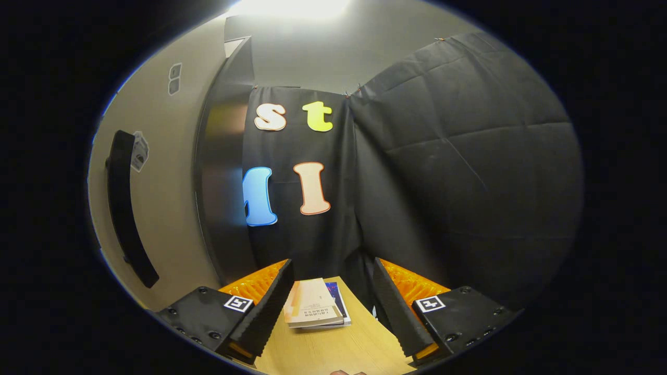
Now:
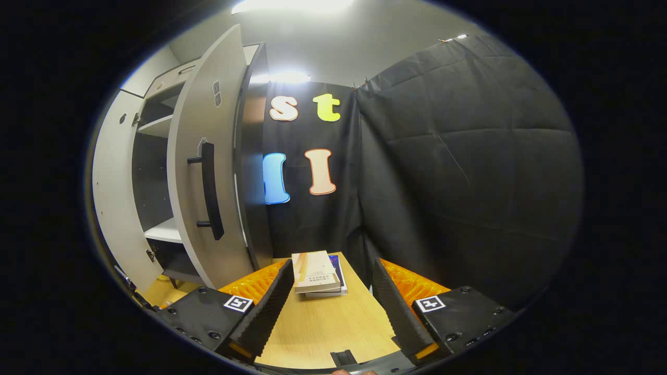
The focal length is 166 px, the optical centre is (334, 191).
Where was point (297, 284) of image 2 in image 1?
[290, 320]
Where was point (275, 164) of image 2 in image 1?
[259, 180]
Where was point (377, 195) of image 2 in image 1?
[377, 212]
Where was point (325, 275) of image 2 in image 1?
[324, 308]
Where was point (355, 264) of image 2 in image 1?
[356, 288]
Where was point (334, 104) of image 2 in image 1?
[326, 112]
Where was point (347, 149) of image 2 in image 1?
[341, 163]
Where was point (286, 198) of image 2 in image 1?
[273, 219]
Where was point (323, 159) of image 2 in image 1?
[315, 174]
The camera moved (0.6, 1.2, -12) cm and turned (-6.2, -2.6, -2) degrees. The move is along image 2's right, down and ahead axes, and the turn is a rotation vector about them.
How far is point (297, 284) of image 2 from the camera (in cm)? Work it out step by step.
In image 1: (290, 320)
Lens distortion: too large to triangulate
Depth: about 54.2 cm
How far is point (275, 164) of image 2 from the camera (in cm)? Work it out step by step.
In image 1: (259, 180)
Lens distortion: small
Without the rotation = (259, 180) rotated by (6.2, 2.6, 2) degrees = (268, 160)
Shift in x = 268 - 275 = -7 px, too small to triangulate
Depth: about 87.8 cm
